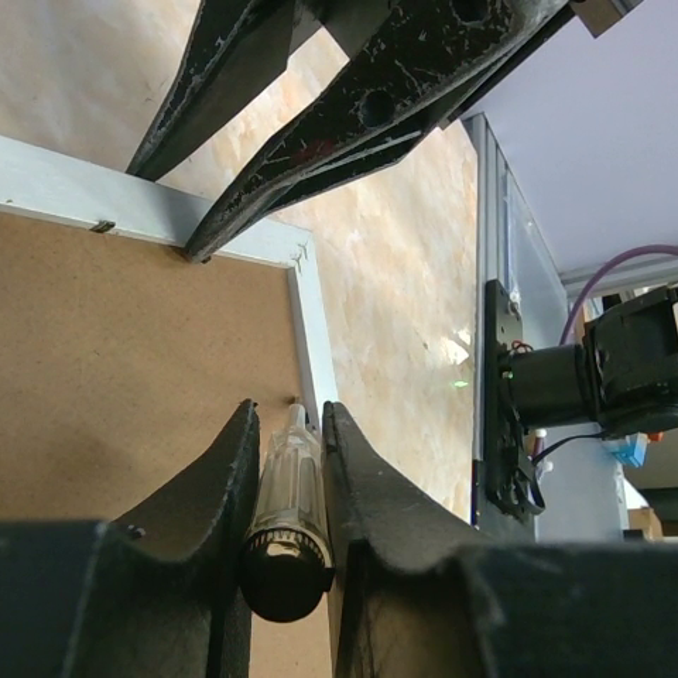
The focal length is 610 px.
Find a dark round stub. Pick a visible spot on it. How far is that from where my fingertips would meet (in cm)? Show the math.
Where the fingertips would meet: pixel (292, 418), depth ≈ 14.9 cm
Dark round stub: pixel (280, 572), depth ≈ 8.8 cm
Ahead = object depth - fingertip depth = 8.8 - 14.9 = -6.1 cm
Right of the fingertips ≈ -0.2 cm
Down from the fingertips ≈ 1.4 cm
Total distance = √(ahead² + right² + down²) = √((-6.1)² + (-0.2)² + 1.4²) = 6.3 cm
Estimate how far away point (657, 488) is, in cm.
426.9
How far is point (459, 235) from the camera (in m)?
0.506
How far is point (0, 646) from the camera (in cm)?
3.1
